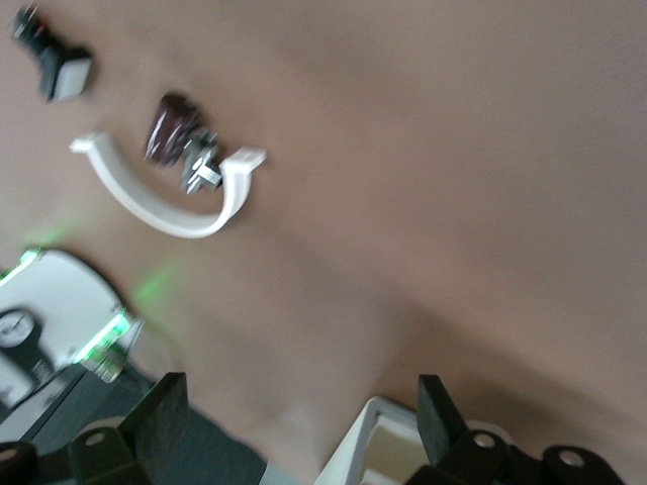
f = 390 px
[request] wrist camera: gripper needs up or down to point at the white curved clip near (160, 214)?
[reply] Up, in the image.
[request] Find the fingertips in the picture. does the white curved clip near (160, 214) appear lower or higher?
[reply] The white curved clip near (160, 214) is higher in the picture.
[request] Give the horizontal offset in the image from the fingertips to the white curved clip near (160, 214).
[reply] 159 millimeters to the left to line up with the white curved clip near (160, 214).
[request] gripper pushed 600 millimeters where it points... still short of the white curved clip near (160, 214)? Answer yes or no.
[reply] no
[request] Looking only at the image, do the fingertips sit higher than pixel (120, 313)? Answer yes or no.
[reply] No.
